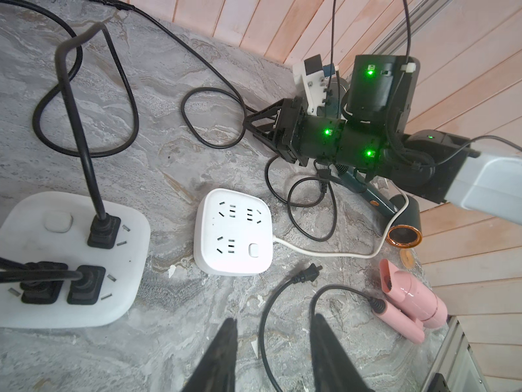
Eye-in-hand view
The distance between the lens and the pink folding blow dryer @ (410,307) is 41.3cm.
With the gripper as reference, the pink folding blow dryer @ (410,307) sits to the right.
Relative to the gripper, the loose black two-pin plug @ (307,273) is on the right.
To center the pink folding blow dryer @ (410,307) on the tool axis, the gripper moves 25.8cm right and 26.7cm down.
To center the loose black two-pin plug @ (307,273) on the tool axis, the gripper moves 4.8cm right and 14.6cm down.
